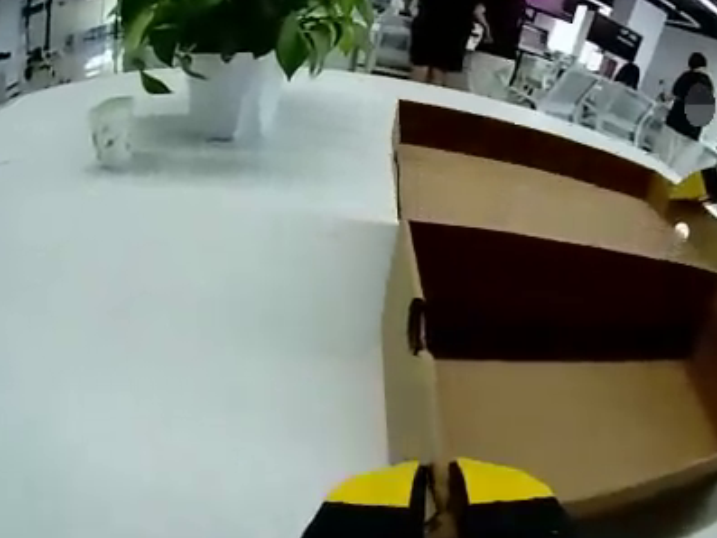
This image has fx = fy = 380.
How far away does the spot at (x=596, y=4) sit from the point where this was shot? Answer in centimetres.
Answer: The distance from the camera to the spot at (x=596, y=4) is 461.4 cm.
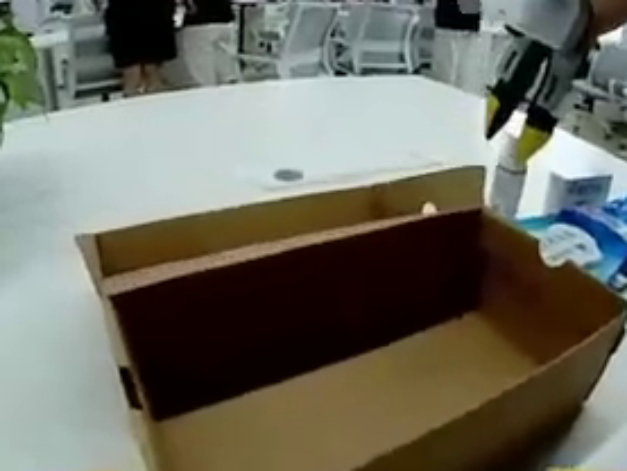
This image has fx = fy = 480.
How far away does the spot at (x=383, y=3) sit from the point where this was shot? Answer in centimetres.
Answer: The distance from the camera to the spot at (x=383, y=3) is 305.5 cm.
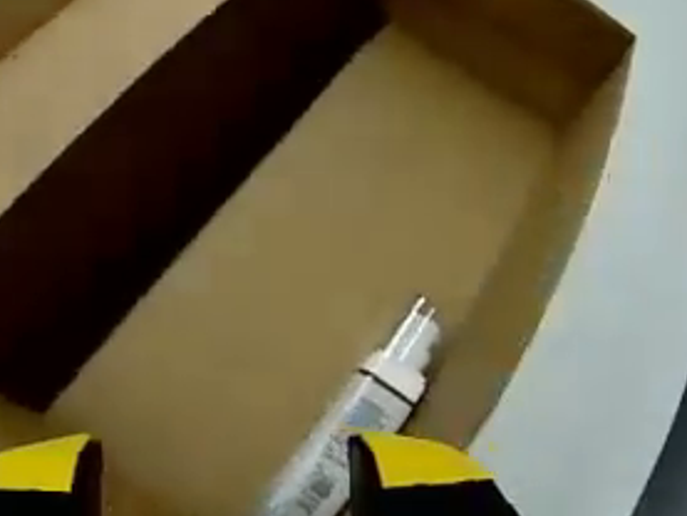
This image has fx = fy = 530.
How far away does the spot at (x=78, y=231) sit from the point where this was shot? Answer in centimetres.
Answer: The distance from the camera to the spot at (x=78, y=231) is 17.3 cm.
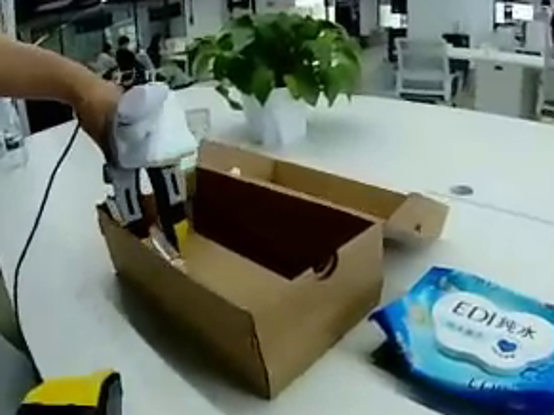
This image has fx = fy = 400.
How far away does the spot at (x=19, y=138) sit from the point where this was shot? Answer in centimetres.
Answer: The distance from the camera to the spot at (x=19, y=138) is 101.8 cm.
